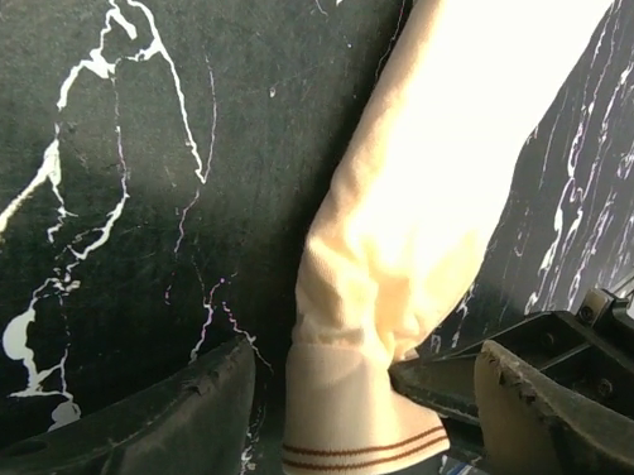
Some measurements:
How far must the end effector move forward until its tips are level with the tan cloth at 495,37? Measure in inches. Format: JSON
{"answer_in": 3.2}

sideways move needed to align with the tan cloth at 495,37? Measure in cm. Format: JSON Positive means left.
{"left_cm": -4.1}

